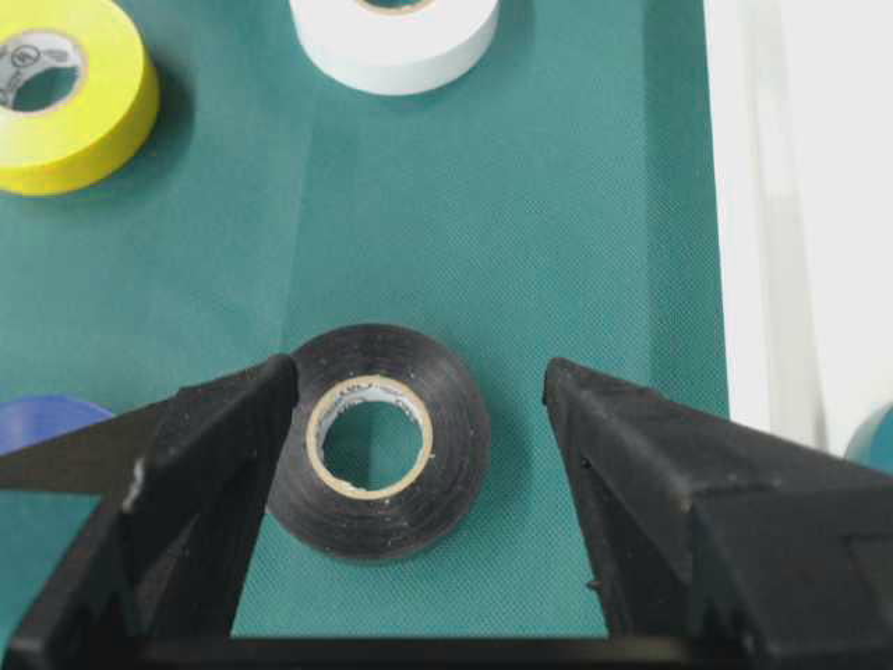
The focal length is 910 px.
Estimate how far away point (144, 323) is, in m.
0.296
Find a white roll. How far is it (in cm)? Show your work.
Position in the image: (408, 49)
Edge pixels: (304, 47), (487, 47)
Span in the image = 487 − 304 = 183 px
Actual span ≈ 6.5 cm
Distance = focal length × actual span / span in the image = 910 × 6.5 / 183 = 32.3 cm
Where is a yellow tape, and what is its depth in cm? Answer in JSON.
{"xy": [60, 147], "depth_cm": 29.8}
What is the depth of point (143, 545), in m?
0.091
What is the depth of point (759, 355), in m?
0.245
